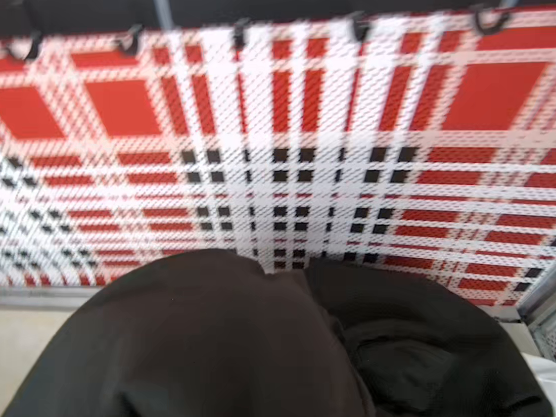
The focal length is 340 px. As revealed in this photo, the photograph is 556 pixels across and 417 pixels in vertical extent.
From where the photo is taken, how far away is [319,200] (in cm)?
45.7

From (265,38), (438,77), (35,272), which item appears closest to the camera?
(265,38)

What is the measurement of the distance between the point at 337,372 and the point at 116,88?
13.07 inches

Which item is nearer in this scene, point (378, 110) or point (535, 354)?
point (378, 110)

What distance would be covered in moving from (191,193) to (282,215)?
12.9 cm

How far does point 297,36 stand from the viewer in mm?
289

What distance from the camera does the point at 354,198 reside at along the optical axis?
45.3 centimetres

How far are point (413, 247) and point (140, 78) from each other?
16.71 inches

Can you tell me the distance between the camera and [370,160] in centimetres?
40.2

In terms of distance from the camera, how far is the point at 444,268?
1.804ft

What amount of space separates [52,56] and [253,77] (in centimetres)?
19.1

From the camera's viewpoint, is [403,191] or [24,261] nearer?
[403,191]

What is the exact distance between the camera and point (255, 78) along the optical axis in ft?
1.048

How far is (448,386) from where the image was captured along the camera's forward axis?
0.374m

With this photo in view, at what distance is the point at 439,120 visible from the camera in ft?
1.179

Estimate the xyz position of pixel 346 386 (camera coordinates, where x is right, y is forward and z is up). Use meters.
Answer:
(0.017, 0.089, -0.041)

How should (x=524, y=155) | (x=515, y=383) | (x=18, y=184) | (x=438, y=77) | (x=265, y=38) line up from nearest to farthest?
(x=265, y=38) → (x=438, y=77) → (x=515, y=383) → (x=524, y=155) → (x=18, y=184)

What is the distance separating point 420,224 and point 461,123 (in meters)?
0.159

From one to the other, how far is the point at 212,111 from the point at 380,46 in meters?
0.167

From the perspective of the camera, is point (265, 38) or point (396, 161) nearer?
point (265, 38)

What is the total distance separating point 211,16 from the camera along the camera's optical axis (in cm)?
23.7

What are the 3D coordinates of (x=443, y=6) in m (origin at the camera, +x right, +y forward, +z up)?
(0.111, 0.241, 0.129)

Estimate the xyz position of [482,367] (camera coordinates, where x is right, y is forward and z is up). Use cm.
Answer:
(19.8, 36.7, -14.6)
